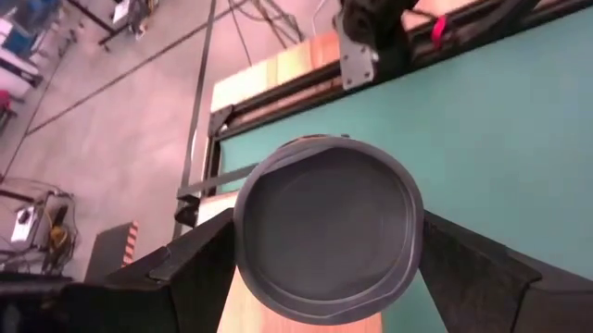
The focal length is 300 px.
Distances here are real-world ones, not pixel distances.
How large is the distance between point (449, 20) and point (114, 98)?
11.400 feet

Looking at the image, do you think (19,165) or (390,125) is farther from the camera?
(19,165)

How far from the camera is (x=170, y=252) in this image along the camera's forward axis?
71mm

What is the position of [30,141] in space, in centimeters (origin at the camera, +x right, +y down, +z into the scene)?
(-351.3, -36.9, 387.5)

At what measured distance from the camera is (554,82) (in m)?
0.34

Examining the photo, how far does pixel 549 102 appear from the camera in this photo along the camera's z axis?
0.34 m

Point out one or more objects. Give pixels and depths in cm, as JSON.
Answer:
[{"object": "can", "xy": [326, 240], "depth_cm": 10.1}]

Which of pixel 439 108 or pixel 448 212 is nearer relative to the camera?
pixel 448 212

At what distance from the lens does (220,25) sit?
2.57 m

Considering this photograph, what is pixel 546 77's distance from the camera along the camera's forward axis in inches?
13.83

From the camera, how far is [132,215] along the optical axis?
6.992 feet

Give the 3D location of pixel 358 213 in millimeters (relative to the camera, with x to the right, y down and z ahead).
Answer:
(19, 15, 100)

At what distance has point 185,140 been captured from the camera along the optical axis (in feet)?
7.15

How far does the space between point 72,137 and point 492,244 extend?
4074mm

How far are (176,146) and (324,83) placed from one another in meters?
1.94

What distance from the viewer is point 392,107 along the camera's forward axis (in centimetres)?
44.0

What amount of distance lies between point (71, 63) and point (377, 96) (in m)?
5.29

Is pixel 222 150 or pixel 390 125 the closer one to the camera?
pixel 390 125
